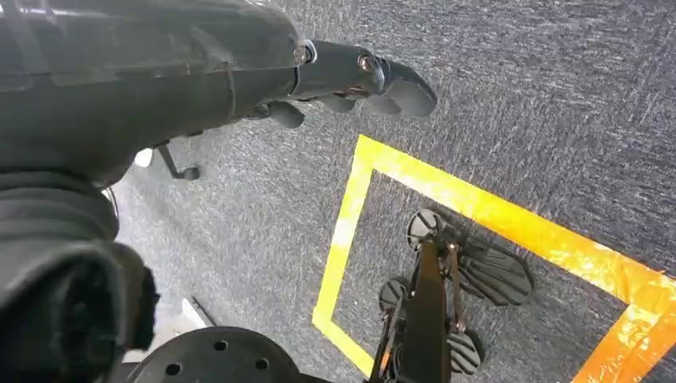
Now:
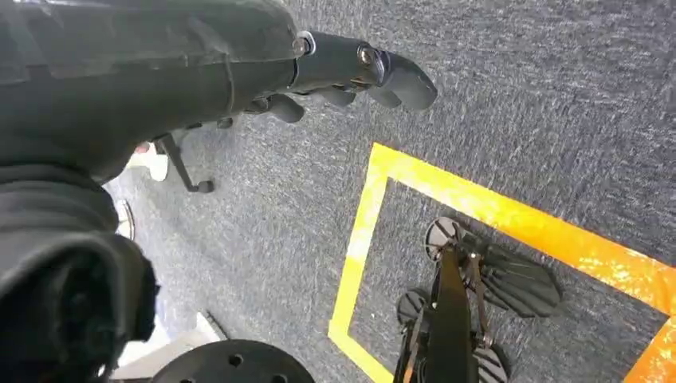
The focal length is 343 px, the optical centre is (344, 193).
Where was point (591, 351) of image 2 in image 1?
[557, 336]
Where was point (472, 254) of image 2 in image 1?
[451, 245]
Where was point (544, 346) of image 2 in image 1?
[516, 332]
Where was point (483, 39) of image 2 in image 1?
[468, 36]
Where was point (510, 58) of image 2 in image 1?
[493, 56]
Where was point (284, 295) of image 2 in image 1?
[269, 282]
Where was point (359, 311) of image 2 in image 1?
[343, 298]
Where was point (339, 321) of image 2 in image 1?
[323, 307]
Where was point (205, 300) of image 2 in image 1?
[190, 286]
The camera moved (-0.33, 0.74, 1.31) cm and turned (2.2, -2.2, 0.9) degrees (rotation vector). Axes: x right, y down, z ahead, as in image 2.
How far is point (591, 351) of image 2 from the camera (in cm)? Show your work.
Match in image 1: (557, 336)
Lens distortion: small
Corrected for the turn = (557, 336) rotated by (-2.2, 2.2, -0.9) degrees = (582, 352)
Disparity in x = 582 - 591 = -9 px, too small to triangulate
Estimated depth ≈ 50.1 cm
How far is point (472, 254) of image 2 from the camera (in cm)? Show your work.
Match in image 1: (451, 245)
Lens distortion: small
Corrected for the turn = (451, 245) rotated by (-2.2, 2.2, -0.9) degrees = (467, 257)
Disparity in x = 467 - 472 = -5 px, too small to triangulate
Estimated depth ≈ 53.2 cm
